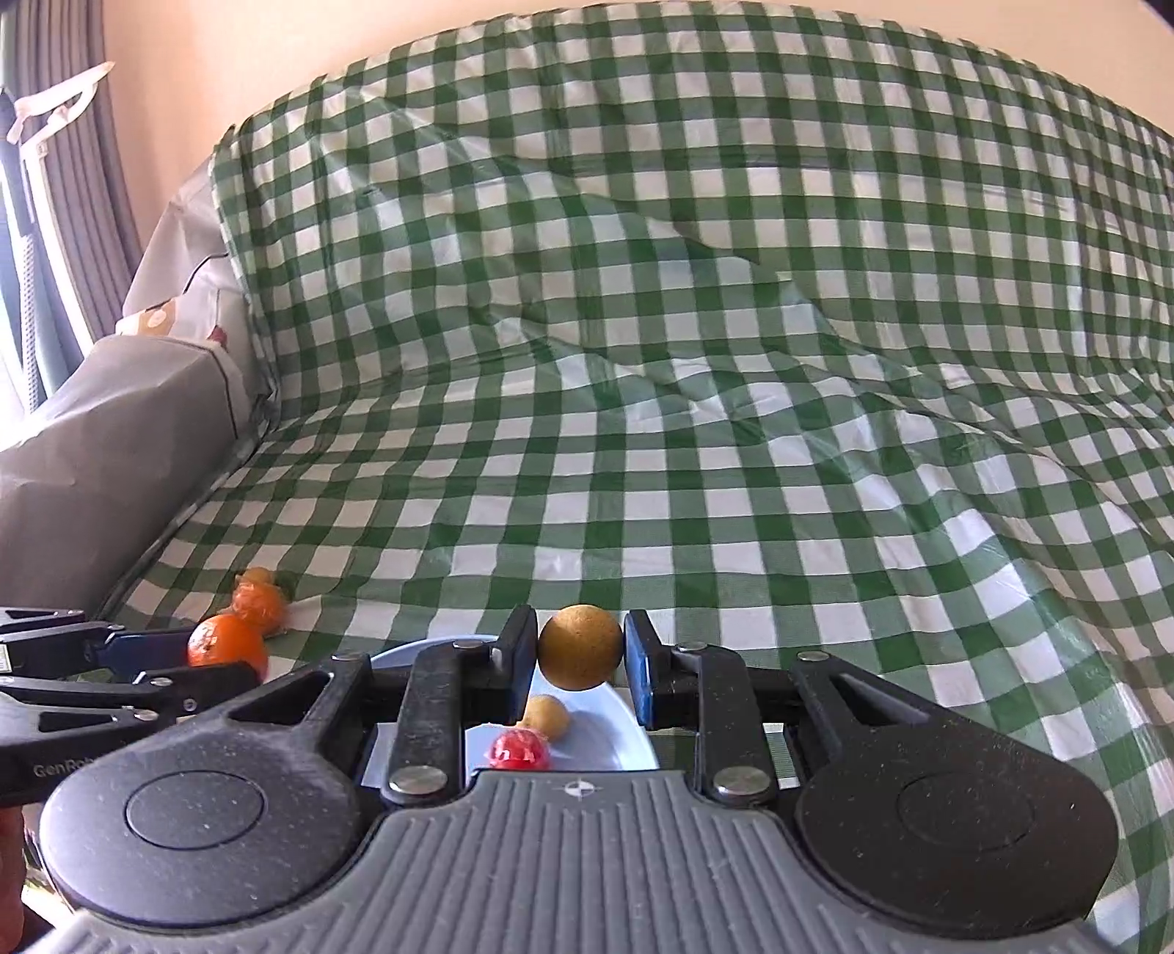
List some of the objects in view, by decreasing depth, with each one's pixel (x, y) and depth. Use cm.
green checkered cloth: [764, 332], 52.1 cm
light blue plate: [604, 734], 25.1 cm
red ball: [516, 748], 23.4 cm

